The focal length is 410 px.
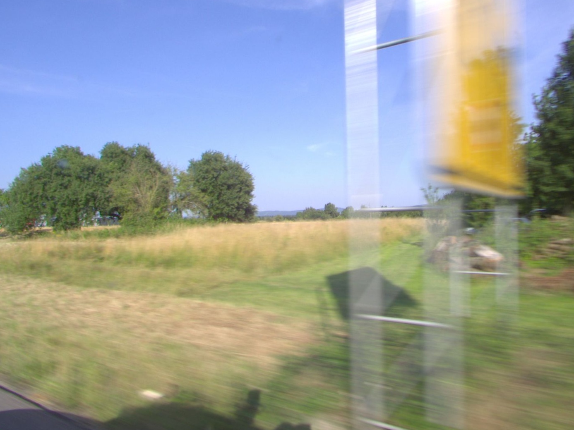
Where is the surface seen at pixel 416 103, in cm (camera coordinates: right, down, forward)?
(78, -65, 240)

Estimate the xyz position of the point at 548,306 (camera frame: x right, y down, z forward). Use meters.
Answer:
(4.98, 1.69, 7.39)

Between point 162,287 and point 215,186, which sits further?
point 215,186

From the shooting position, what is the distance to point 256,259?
493 inches

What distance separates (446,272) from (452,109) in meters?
10.5

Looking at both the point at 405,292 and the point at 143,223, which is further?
the point at 143,223

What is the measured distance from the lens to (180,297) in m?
9.19

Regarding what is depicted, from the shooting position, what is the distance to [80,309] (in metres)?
8.26

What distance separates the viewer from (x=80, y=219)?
143 feet

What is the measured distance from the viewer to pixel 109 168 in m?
47.6

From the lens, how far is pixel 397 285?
10.4m

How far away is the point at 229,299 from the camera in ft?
29.2

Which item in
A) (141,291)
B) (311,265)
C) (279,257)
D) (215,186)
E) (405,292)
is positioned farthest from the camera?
(215,186)

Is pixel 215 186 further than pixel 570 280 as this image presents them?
Yes

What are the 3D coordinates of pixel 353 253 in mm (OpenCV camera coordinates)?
(3092, 1724, 18718)

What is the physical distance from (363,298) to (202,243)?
6862 millimetres

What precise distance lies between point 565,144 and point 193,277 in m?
16.2

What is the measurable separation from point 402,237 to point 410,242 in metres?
1.33

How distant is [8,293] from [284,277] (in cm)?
673

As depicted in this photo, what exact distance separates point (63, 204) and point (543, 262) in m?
43.5

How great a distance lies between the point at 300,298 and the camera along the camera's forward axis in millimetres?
8834

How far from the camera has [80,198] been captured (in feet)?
140

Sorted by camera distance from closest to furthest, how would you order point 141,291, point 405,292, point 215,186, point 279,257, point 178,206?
point 405,292
point 141,291
point 279,257
point 178,206
point 215,186
